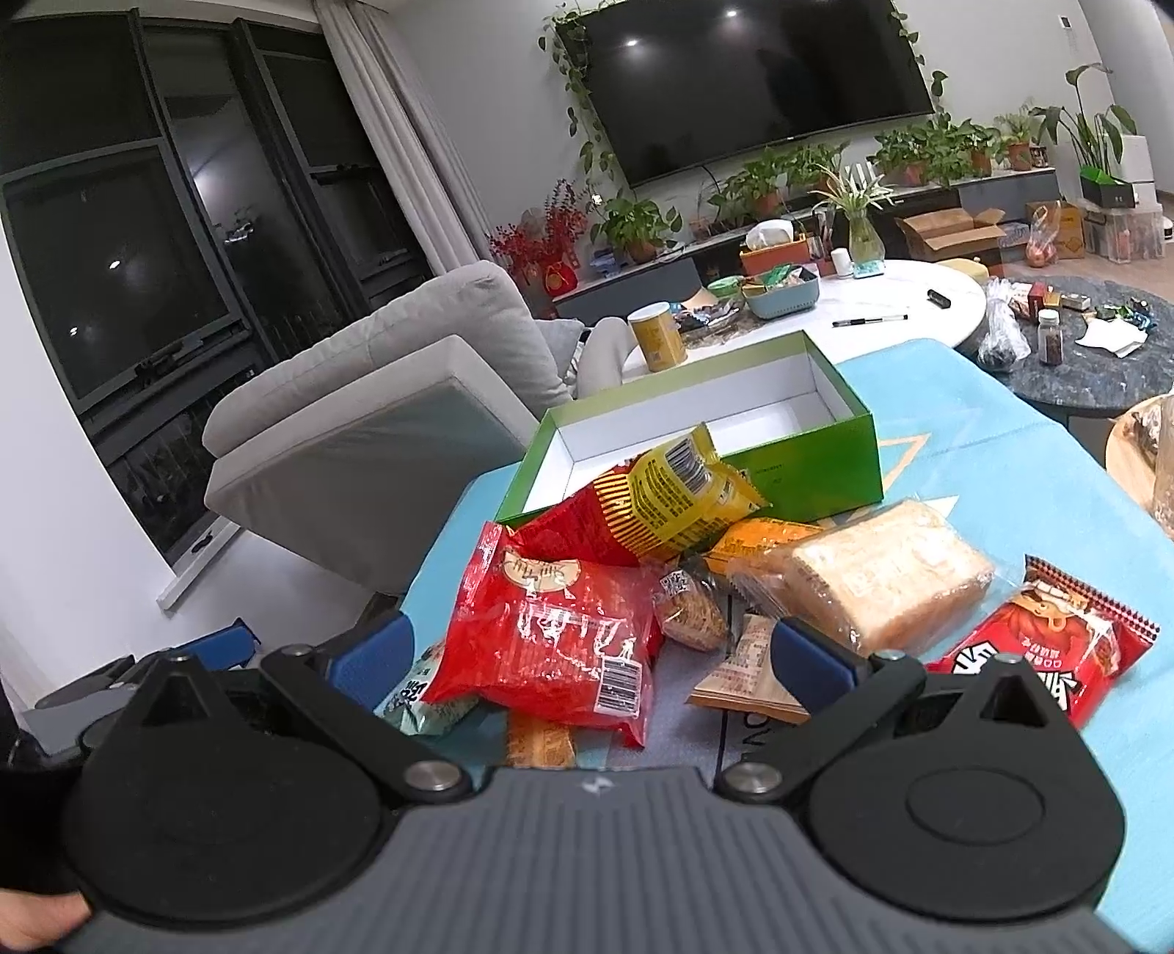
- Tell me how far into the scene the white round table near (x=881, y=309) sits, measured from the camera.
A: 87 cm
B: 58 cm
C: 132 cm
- A
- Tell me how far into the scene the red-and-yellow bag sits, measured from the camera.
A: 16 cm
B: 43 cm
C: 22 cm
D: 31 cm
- D
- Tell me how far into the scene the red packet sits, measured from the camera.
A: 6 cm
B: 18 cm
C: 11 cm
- B
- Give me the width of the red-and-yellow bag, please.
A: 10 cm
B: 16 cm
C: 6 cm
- C
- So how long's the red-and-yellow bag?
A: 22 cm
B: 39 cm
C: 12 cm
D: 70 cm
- C
